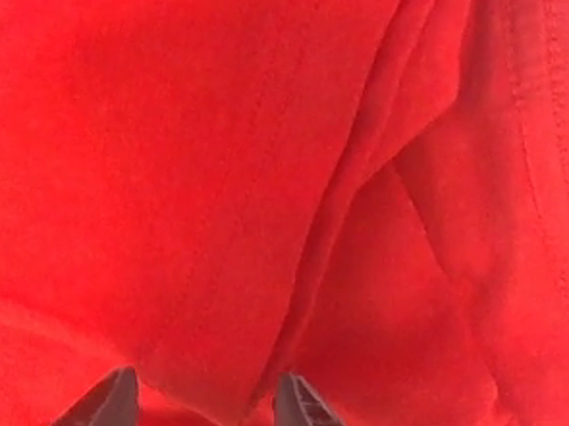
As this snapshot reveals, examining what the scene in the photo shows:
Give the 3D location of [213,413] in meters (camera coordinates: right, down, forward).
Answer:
(-0.015, 0.045, 0.158)

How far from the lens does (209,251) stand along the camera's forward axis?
0.155m

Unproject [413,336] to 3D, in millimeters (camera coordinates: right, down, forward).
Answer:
(29, 27, 158)

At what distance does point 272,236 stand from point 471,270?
4.3cm

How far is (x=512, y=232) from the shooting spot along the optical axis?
15.4 centimetres

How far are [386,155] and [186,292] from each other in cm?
5.1

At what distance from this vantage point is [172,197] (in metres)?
0.155

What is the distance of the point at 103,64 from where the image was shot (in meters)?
0.152

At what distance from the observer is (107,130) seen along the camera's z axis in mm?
155

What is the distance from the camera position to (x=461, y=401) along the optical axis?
0.515ft

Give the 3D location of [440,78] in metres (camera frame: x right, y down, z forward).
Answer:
(0.031, -0.026, 0.147)

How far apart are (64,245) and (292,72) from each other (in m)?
0.062

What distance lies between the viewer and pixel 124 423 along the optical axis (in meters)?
0.128

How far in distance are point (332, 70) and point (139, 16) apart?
0.133 feet

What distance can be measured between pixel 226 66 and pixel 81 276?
0.056m

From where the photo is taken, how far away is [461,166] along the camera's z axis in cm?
15.2

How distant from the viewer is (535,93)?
147 mm

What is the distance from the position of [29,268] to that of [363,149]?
7.8cm
